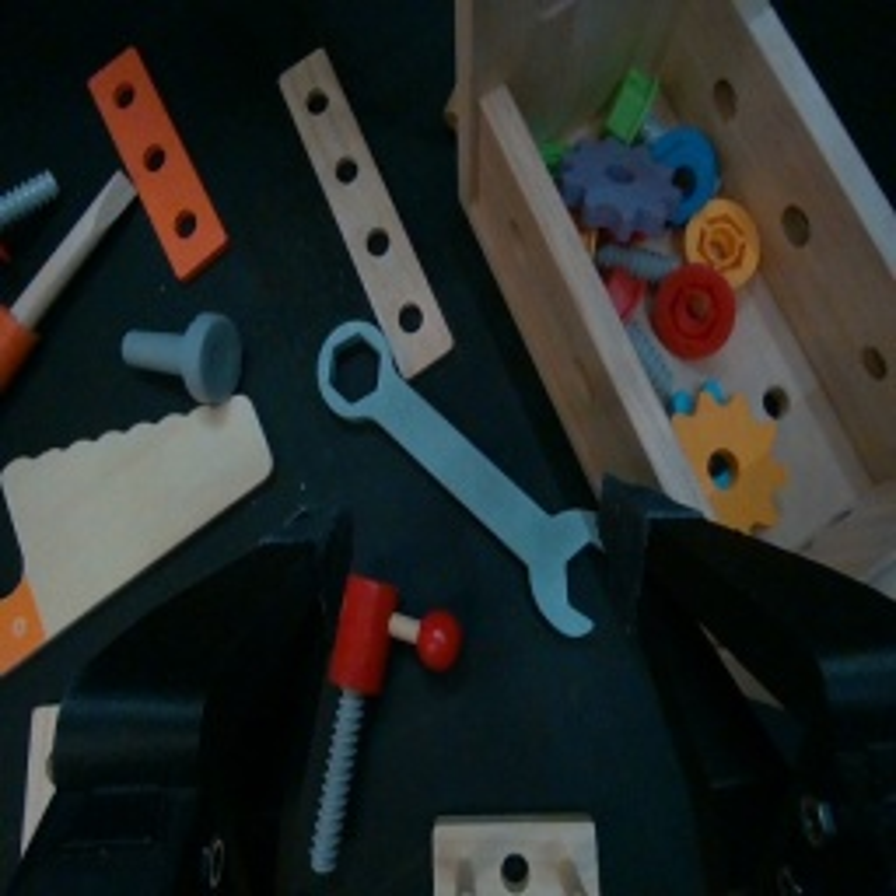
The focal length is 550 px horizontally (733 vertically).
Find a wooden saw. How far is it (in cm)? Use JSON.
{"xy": [124, 509], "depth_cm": 25.8}
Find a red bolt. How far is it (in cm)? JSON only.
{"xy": [369, 666], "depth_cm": 22.4}
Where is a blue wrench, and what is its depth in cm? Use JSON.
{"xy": [456, 456], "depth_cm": 25.5}
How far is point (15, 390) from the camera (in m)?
0.27
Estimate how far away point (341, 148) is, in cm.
28.4
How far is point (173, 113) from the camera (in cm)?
29.3
